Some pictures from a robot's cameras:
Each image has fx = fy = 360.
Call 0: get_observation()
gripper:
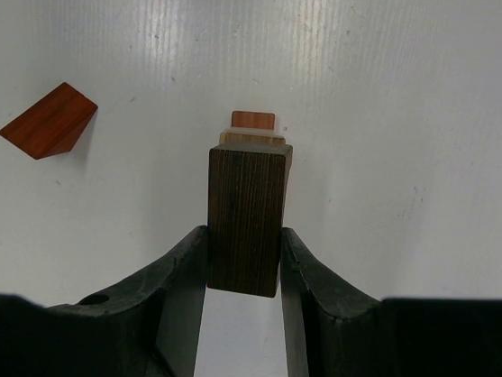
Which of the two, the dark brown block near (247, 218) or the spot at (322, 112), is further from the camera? The spot at (322, 112).
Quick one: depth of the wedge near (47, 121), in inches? Around 9.4 inches.
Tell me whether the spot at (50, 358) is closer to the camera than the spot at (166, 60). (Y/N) Y.
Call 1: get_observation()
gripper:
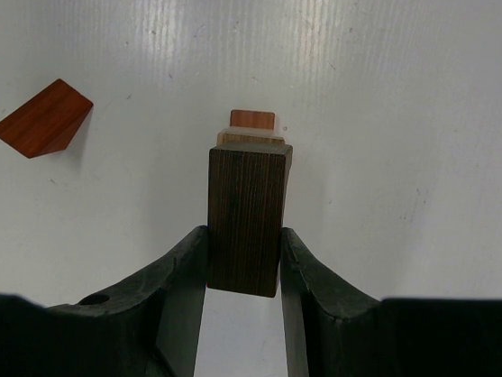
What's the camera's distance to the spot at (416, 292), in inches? Around 11.1 inches.
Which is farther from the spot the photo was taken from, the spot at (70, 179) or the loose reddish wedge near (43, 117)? The spot at (70, 179).
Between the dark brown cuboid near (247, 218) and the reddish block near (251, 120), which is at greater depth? The reddish block.
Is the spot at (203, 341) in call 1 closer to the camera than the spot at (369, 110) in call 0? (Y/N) N.
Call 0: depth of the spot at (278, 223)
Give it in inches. Around 5.6 inches.
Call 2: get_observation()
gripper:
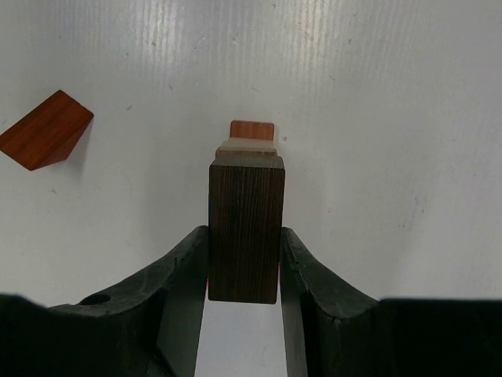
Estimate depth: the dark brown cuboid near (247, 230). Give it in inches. Around 5.8 inches.
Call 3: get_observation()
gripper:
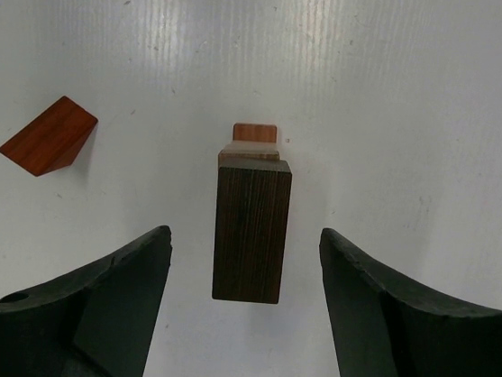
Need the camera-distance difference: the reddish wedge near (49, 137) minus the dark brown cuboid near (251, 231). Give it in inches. Around 3.5 inches.
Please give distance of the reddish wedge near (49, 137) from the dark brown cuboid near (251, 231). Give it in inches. Around 6.7 inches.
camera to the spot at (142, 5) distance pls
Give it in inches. Around 9.3 inches.
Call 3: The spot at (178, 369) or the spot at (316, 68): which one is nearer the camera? The spot at (316, 68).
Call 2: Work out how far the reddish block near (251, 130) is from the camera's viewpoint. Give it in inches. Around 9.6 inches.
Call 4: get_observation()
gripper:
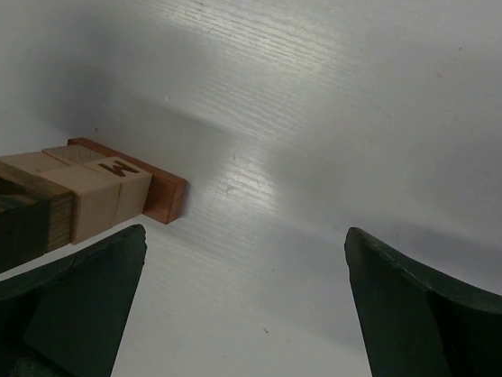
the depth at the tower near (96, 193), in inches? Around 7.2 inches.
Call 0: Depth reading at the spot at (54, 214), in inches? Around 11.1 inches.
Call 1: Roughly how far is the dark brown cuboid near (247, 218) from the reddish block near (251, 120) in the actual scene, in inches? Around 4.6 inches.
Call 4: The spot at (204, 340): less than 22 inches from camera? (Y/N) Y.
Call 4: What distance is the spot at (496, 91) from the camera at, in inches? Around 6.6 inches.
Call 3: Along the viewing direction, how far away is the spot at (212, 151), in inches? Around 10.2 inches.
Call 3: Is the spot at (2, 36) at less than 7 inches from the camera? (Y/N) N.
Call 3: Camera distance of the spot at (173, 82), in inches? Around 9.8 inches.
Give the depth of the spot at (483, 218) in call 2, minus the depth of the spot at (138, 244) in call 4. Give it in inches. 4.8 inches.
